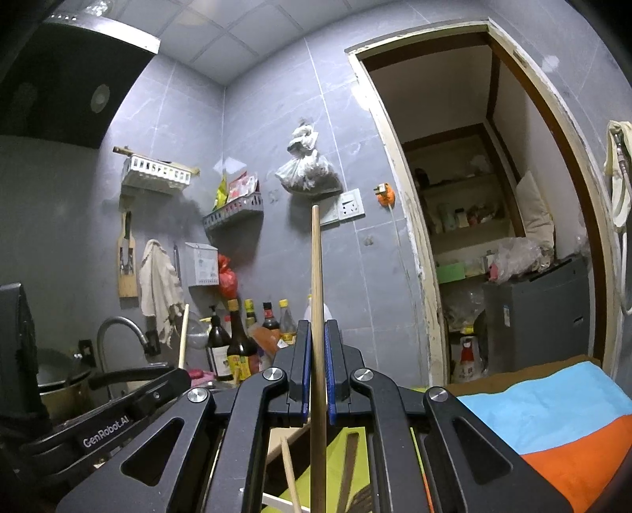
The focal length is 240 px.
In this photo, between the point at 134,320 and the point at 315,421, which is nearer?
the point at 315,421

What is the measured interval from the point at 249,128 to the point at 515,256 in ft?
4.636

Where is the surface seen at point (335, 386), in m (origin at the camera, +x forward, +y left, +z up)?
(0.078, -0.008, -0.043)

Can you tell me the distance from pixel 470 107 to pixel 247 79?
1.732 metres

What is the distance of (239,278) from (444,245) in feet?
5.160

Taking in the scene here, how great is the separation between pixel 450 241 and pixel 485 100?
47.81 inches

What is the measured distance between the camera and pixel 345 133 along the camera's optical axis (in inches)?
29.81

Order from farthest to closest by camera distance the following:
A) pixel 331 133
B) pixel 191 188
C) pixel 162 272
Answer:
1. pixel 191 188
2. pixel 331 133
3. pixel 162 272

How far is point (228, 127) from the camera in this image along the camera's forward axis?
1.074 metres

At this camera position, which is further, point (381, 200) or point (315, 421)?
point (381, 200)

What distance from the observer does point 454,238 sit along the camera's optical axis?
1700mm

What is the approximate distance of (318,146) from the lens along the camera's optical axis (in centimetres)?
80.3

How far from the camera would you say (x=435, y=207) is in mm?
1754

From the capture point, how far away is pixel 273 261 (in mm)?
883

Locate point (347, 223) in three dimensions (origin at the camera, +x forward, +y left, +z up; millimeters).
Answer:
(746, -105, 126)

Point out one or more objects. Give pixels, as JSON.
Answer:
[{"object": "darker wooden chopstick", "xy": [315, 268]}]

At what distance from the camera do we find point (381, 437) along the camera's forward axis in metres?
0.051

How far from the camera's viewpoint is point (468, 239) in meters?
1.646
